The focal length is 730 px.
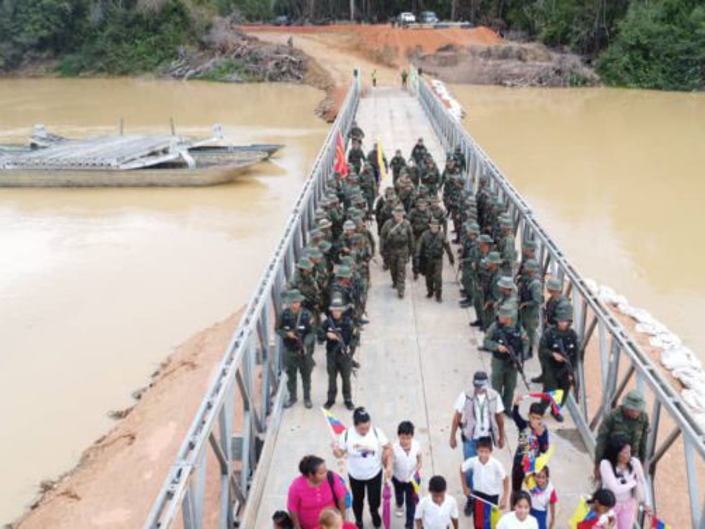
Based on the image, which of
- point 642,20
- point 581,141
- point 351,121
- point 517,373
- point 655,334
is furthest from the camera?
point 642,20

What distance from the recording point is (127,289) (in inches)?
500

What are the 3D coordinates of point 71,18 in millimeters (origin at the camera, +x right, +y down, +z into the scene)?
(-18103, -15824, 48143)

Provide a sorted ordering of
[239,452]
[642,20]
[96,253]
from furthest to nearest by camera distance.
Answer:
[642,20] → [96,253] → [239,452]

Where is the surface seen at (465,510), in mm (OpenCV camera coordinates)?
(747, 1628, 4839)

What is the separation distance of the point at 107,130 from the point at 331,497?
27.7m

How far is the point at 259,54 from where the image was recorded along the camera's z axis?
142ft

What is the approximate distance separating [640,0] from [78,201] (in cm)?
3451

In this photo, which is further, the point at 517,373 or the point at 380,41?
the point at 380,41

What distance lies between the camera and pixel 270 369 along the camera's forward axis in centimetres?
623

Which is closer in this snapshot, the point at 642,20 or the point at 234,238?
the point at 234,238

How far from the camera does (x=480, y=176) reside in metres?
12.1

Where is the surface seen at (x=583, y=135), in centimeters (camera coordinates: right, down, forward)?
(801, -447, 2514)

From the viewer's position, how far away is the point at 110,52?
47398mm

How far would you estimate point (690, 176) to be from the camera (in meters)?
19.1

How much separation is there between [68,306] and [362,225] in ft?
19.1

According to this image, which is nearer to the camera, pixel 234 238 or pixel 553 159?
pixel 234 238

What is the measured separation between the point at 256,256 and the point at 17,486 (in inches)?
289

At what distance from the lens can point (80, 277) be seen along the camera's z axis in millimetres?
13308

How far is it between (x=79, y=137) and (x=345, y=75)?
15422 mm

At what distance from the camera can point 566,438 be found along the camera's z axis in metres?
5.65

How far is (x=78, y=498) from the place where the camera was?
6.73 metres

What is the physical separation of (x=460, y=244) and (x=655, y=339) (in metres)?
2.84
